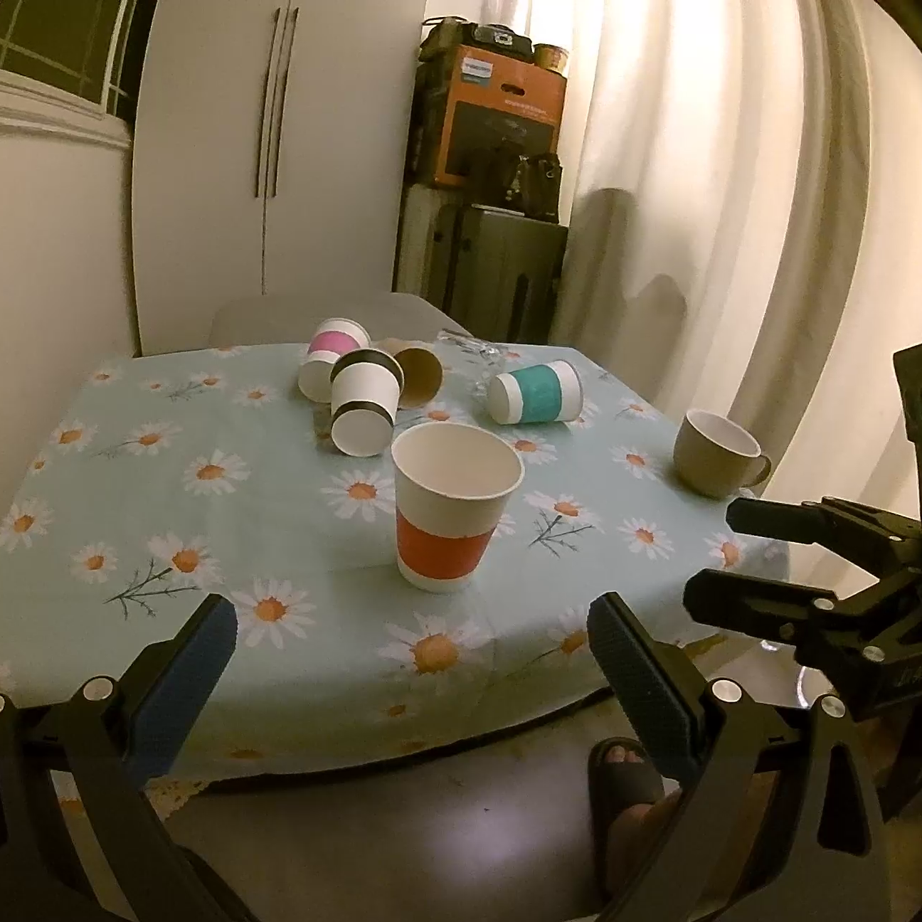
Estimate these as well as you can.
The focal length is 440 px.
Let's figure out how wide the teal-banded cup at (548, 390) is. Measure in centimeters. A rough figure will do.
6 cm.
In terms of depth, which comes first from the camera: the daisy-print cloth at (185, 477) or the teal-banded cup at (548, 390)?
The daisy-print cloth.
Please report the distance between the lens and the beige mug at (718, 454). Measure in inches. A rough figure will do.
14 in.
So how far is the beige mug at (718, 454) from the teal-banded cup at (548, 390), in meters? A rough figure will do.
0.19 m.
